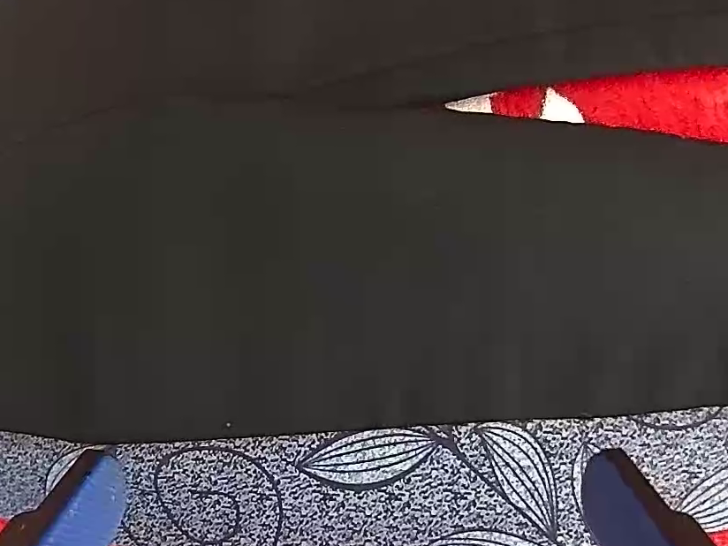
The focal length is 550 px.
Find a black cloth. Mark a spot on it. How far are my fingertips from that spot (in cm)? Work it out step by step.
Where the fingertips would meet: pixel (353, 445), depth ≈ 12.9 cm
Black cloth: pixel (135, 273), depth ≈ 21.1 cm
Forward = object depth - fingertip depth = 21.1 - 12.9 = 8.2 cm
Right of the fingertips ≈ -8.9 cm
Down from the fingertips ≈ -4.5 cm
Straight-line distance = sqrt(forward^2 + right^2 + down^2) = sqrt(8.2^2 + (-8.9)^2 + (-4.5)^2) = 12.9 cm
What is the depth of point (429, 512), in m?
0.19
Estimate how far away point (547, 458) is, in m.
0.19
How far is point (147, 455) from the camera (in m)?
0.20
